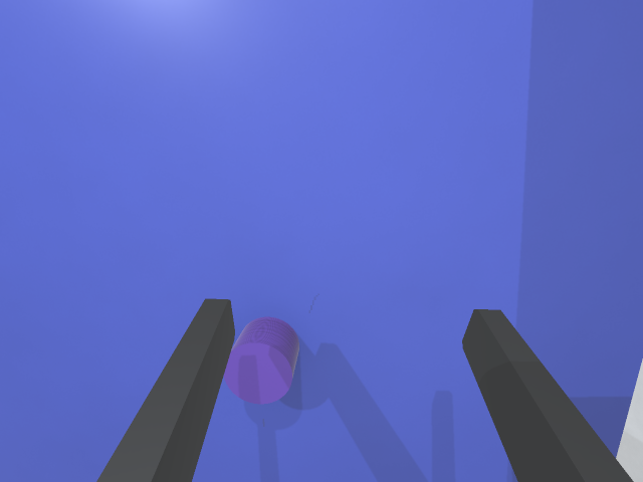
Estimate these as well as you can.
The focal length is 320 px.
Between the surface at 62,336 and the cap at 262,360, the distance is ten centimetres.
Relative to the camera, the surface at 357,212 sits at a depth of thirteen centimetres.
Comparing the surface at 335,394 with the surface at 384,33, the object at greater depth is the surface at 335,394.
